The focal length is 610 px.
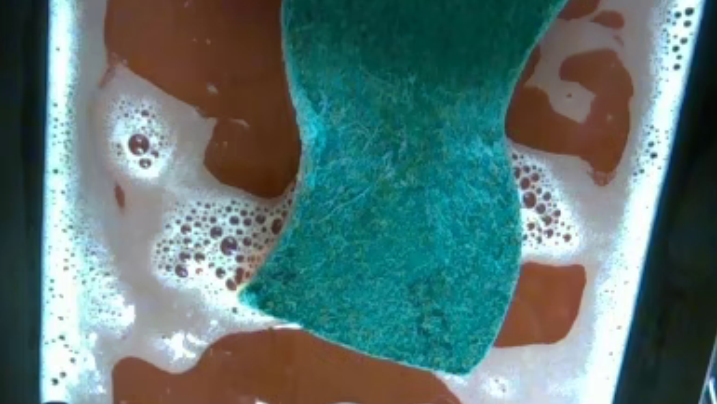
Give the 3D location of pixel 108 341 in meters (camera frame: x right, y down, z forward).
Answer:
(-0.076, 0.042, 0.177)

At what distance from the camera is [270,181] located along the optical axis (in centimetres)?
17.1

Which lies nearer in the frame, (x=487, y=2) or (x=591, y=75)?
(x=487, y=2)

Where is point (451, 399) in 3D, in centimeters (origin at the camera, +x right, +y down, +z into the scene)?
(2.8, 6.1, 18.6)

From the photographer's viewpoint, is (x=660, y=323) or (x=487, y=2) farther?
(x=660, y=323)

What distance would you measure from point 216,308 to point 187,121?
2.17 inches

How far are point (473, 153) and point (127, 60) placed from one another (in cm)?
9.7

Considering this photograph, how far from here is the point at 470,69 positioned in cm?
14.8

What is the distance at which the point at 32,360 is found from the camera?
0.172m

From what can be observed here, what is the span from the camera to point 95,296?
17.4 centimetres

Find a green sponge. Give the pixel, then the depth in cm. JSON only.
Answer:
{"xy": [423, 149], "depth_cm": 15.1}

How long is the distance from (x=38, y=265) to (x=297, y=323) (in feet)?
0.261

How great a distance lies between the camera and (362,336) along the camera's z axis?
15.8 cm

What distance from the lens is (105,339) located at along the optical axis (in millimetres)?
177

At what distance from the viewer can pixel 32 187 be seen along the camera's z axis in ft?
0.540

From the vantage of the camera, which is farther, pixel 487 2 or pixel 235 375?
pixel 235 375

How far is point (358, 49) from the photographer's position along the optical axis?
147mm

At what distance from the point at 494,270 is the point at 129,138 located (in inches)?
4.19
